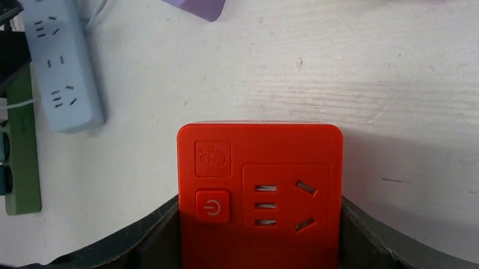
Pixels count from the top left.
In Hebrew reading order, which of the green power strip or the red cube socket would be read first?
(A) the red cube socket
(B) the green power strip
(A) the red cube socket

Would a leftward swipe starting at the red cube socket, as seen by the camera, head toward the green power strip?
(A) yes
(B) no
(A) yes

